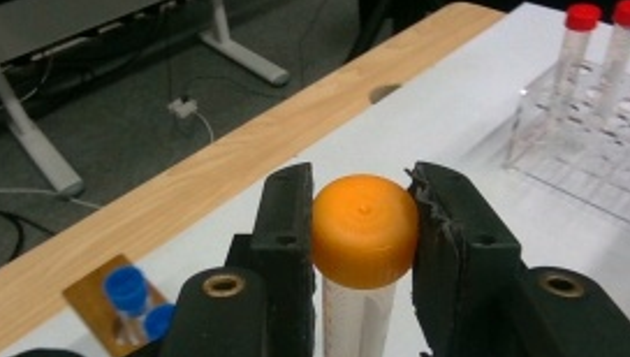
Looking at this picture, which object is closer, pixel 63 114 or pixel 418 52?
pixel 418 52

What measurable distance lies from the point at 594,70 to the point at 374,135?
0.604 feet

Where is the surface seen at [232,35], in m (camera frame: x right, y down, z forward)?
(-0.327, -0.567, 2.021)

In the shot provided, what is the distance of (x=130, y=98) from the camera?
173.0 cm

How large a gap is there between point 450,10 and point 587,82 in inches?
13.42

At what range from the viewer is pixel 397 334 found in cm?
31.3

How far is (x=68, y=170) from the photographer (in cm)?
141.2

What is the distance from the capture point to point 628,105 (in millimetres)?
361

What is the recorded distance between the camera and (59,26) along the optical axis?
1554mm

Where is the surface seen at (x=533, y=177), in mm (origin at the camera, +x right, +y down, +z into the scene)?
(177, -1, 406)

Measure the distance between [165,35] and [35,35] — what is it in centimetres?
61.0

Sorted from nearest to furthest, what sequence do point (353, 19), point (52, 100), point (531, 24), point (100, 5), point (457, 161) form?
point (457, 161) < point (531, 24) < point (100, 5) < point (52, 100) < point (353, 19)

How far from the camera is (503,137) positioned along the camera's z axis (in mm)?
448

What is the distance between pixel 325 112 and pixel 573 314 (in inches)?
18.77

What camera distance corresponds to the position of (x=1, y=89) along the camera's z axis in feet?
4.802

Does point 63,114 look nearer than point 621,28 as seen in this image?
No

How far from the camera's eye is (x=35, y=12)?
4.890ft

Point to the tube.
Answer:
[357,348]
